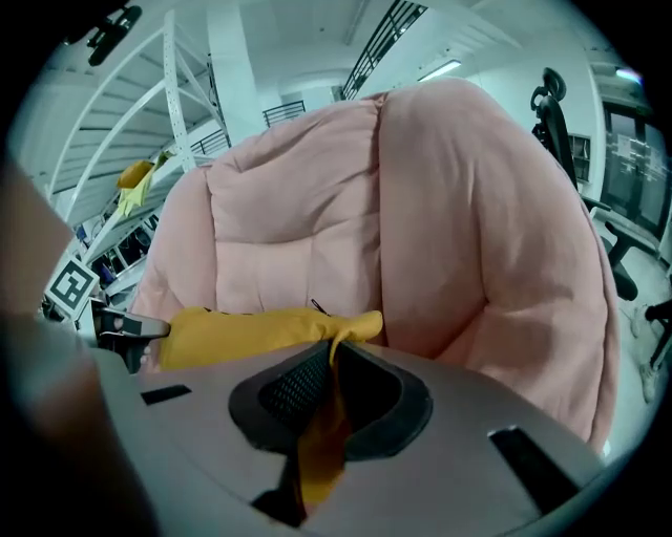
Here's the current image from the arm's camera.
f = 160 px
Operator: Distance of the cushion near (x=299, y=267) from the lens? [m] Tell me briefly.
Robot: 0.25 m from the camera.
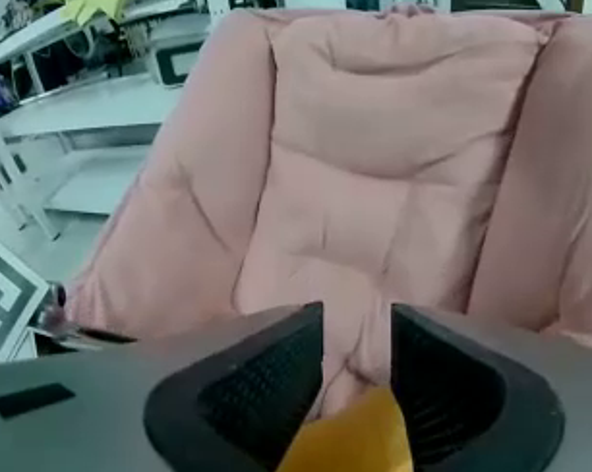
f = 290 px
Operator: Distance of point (x=132, y=202) from the lens? [m] Tell me briefly.
Robot: 0.44 m from the camera.
